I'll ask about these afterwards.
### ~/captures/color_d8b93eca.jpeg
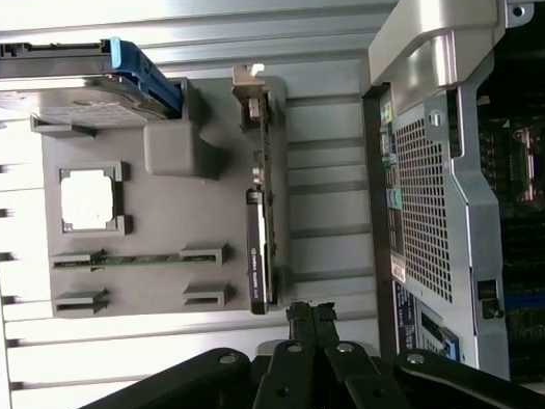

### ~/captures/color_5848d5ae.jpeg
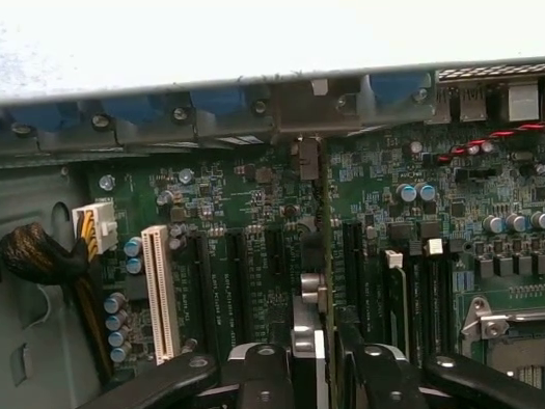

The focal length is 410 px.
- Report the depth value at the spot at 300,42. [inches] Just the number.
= 2.4
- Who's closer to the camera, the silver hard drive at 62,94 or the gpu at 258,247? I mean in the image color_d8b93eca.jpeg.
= silver hard drive
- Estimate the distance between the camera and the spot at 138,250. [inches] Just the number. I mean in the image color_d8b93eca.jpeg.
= 14.6
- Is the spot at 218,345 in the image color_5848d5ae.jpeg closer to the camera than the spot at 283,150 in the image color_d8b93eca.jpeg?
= Yep.
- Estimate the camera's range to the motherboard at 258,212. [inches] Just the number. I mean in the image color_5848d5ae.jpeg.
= 8.5
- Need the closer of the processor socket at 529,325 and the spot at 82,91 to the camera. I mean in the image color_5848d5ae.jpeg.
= spot at 82,91
